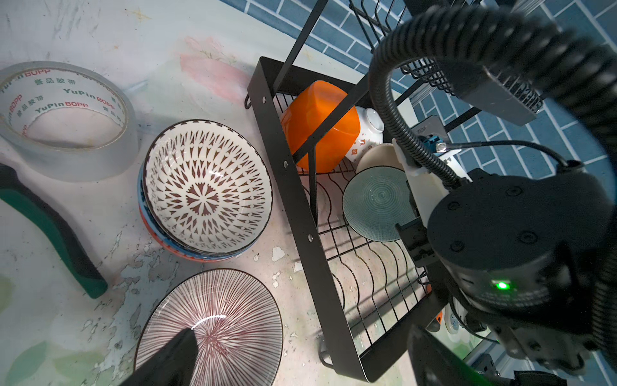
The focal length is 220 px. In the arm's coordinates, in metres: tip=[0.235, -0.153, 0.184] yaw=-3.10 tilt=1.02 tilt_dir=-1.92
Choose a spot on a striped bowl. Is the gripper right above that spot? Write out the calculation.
Striped bowl: pixel (227, 317)
Where the gripper would land: (210, 328)
Offset right in the picture: about 0.015 m
Offset up in the picture: about 0.009 m
Picture right, in the arm's axes = (cos(yaw), sin(yaw)) = (cos(-3.10), sin(-3.10)) = (-0.999, -0.042)
Picture up, in the arm's axes = (-sin(yaw), cos(yaw)) = (0.042, -0.999)
Move = offset right * picture right + offset up * picture up = 0.015 * (-0.999, -0.042) + 0.009 * (0.042, -0.999) = (-0.015, -0.010) m
Target = tip + move = (0.235, -0.153) + (-0.015, -0.010) = (0.220, -0.163) m
Length of the move = sqrt((-0.015)^2 + (-0.010)^2) = 0.018 m
Lined up (within 0.02 m)? 0.018 < 0.02, so yes
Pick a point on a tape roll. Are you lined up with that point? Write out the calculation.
Tape roll: pixel (66, 123)
Where the gripper would land: (210, 328)
Offset right in the picture: about -0.169 m
Offset up in the picture: about 0.180 m
Picture right, in the arm's axes = (cos(yaw), sin(yaw)) = (cos(-3.10), sin(-3.10)) = (-0.999, -0.042)
Picture up, in the arm's axes = (-sin(yaw), cos(yaw)) = (0.042, -0.999)
Move = offset right * picture right + offset up * picture up = -0.169 * (-0.999, -0.042) + 0.180 * (0.042, -0.999) = (0.176, -0.173) m
Target = tip + move = (0.235, -0.153) + (0.176, -0.173) = (0.411, -0.326) m
Length of the move = sqrt(0.176^2 + (-0.173)^2) = 0.247 m
Lined up (within 0.02 m)? 0.247 >= 0.02, so no
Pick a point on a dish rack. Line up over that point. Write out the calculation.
Dish rack: pixel (297, 200)
Where the gripper would land: (210, 328)
Offset right in the picture: about 0.072 m
Offset up in the picture: about 0.133 m
Picture right, in the arm's axes = (cos(yaw), sin(yaw)) = (cos(-3.10), sin(-3.10)) = (-0.999, -0.042)
Picture up, in the arm's axes = (-sin(yaw), cos(yaw)) = (0.042, -0.999)
Move = offset right * picture right + offset up * picture up = 0.072 * (-0.999, -0.042) + 0.133 * (0.042, -0.999) = (-0.066, -0.136) m
Target = tip + move = (0.235, -0.153) + (-0.066, -0.136) = (0.169, -0.289) m
Length of the move = sqrt((-0.066)^2 + (-0.136)^2) = 0.151 m
Lined up already (within 0.02 m)? 0.151 >= 0.02, so no
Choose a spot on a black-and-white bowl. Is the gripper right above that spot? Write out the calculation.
Black-and-white bowl: pixel (204, 190)
Where the gripper would land: (210, 328)
Offset right in the picture: about -0.034 m
Offset up in the picture: about 0.123 m
Picture right, in the arm's axes = (cos(yaw), sin(yaw)) = (cos(-3.10), sin(-3.10)) = (-0.999, -0.042)
Picture up, in the arm's axes = (-sin(yaw), cos(yaw)) = (0.042, -0.999)
Move = offset right * picture right + offset up * picture up = -0.034 * (-0.999, -0.042) + 0.123 * (0.042, -0.999) = (0.039, -0.121) m
Target = tip + move = (0.235, -0.153) + (0.039, -0.121) = (0.274, -0.274) m
Length of the move = sqrt(0.039^2 + (-0.121)^2) = 0.127 m
Lined up (within 0.02 m)? 0.127 >= 0.02, so no
